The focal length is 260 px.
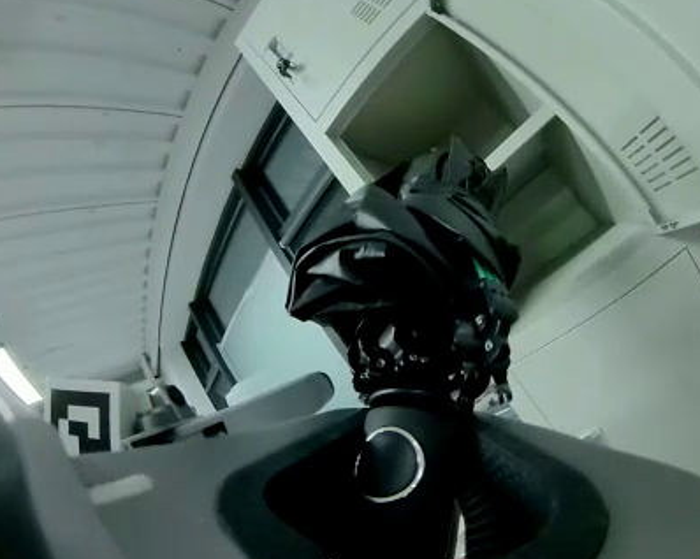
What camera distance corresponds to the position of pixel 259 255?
205.9cm

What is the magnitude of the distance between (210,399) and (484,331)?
3.924 m

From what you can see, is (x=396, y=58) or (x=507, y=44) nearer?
(x=507, y=44)

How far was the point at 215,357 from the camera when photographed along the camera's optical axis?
103.97 inches

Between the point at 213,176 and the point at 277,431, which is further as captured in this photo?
the point at 213,176

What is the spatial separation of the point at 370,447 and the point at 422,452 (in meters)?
0.017

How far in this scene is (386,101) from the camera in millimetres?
401

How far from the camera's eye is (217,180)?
1.825 meters

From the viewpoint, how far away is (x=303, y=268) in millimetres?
107

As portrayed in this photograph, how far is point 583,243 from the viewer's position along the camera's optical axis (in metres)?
0.417

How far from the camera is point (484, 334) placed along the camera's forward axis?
0.088 m

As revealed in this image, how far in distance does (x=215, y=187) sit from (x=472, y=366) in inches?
85.51

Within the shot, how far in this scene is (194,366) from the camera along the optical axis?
333.3cm

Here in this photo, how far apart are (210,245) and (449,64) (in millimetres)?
2416

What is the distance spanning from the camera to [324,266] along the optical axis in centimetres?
10.2

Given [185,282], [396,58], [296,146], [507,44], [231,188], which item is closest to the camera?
[507,44]

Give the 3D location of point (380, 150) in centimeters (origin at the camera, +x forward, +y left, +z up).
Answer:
(53.5, -5.7, 27.7)

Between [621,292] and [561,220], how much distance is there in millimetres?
405

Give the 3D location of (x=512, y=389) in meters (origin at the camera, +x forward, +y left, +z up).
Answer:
(0.284, -0.204, -0.145)

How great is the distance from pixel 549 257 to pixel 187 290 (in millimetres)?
3097

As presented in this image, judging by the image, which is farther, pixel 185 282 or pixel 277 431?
pixel 185 282

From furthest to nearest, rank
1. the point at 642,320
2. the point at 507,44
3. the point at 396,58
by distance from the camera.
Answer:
the point at 396,58
the point at 507,44
the point at 642,320

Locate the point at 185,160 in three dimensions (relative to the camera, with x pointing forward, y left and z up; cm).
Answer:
(166.1, 114.3, 78.4)
